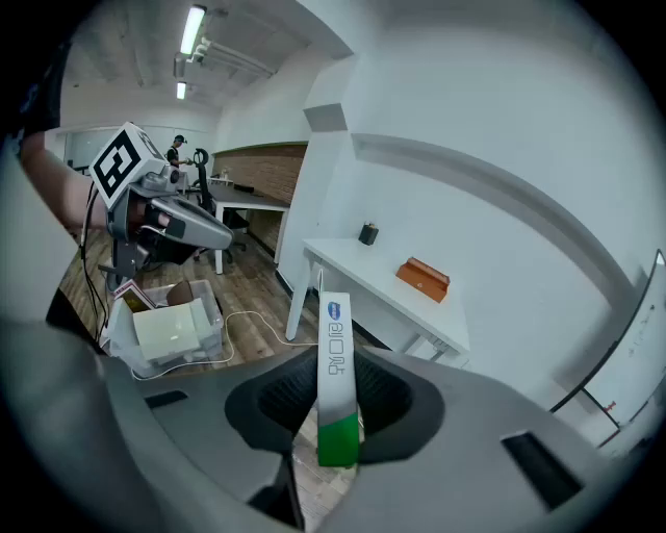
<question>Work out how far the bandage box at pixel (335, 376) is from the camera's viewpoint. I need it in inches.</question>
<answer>3.4 in.</answer>
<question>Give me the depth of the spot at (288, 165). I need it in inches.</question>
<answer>69.8 in.</answer>
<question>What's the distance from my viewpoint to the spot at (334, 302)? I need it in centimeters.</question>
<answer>11.6 cm.</answer>
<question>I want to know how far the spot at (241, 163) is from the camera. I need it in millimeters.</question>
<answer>2599 mm.</answer>
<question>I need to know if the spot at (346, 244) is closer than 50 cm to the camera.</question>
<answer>Nope.</answer>
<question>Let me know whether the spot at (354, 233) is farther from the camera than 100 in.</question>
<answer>Nope.</answer>
